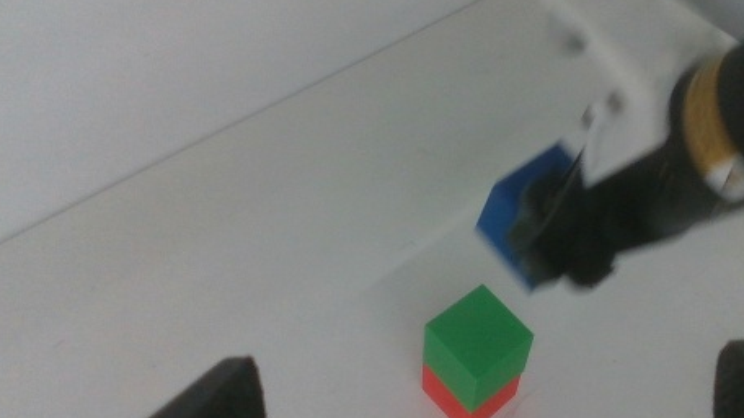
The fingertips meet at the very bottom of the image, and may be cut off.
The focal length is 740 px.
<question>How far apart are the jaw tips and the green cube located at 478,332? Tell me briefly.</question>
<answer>Something like 36.1 cm.</answer>
